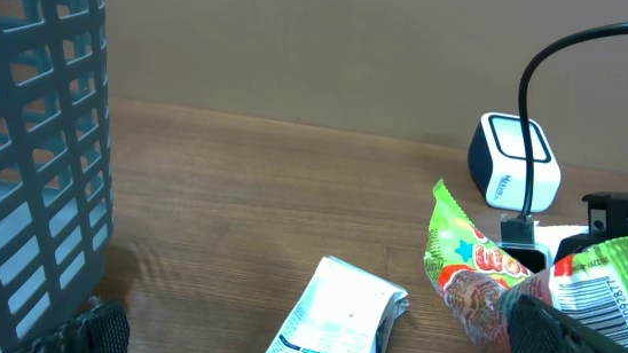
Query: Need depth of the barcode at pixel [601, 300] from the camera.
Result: Estimated at 11 centimeters.
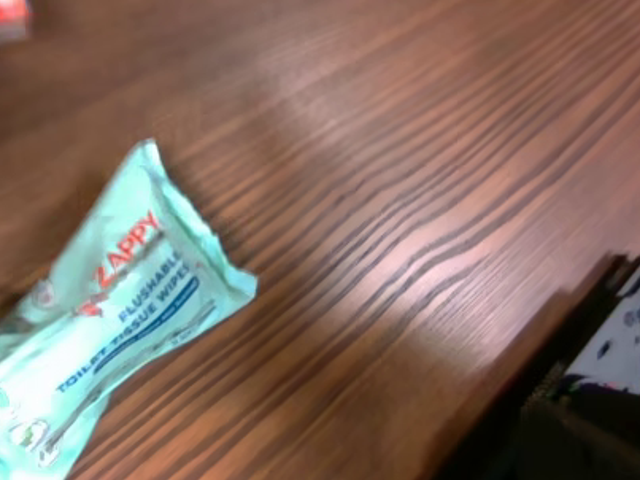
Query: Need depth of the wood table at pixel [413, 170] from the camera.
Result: Estimated at 30 centimeters.
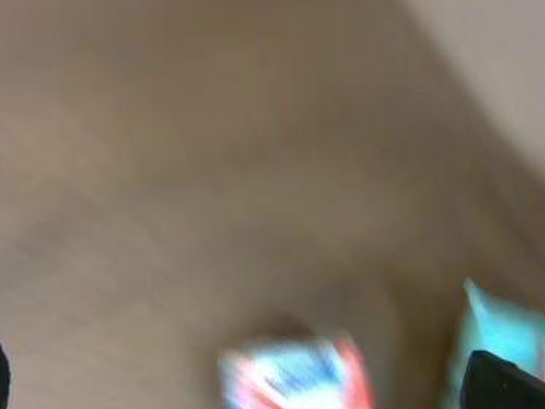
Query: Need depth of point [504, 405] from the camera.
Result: Estimated at 8 centimeters.
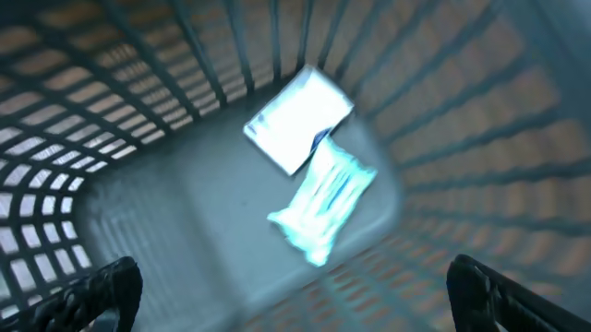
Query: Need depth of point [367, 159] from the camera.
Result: Estimated at 37 centimeters.
